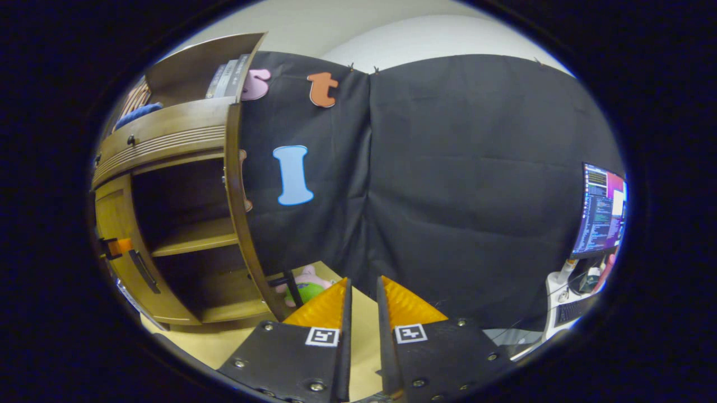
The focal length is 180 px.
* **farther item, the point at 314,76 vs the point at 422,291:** The point at 422,291
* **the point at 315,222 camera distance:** 89.8 cm
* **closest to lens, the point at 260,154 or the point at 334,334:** The point at 334,334
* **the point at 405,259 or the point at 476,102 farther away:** The point at 405,259
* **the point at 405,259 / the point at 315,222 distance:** 57.1 cm
